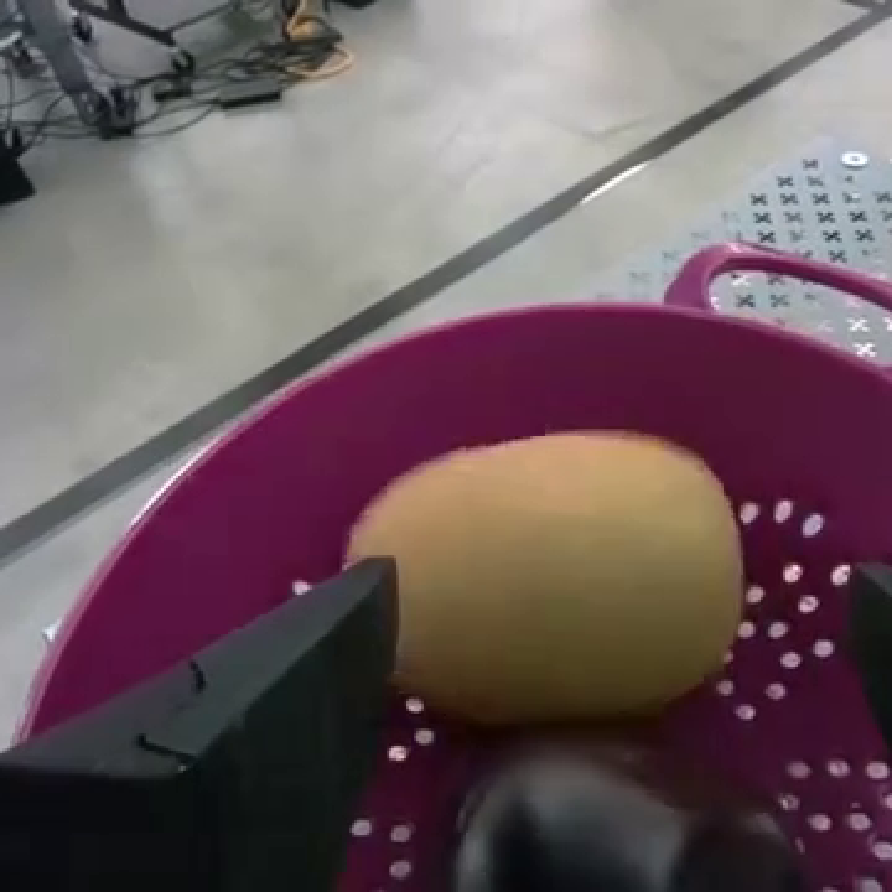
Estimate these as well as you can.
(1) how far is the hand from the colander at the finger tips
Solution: 6.1 centimeters away.
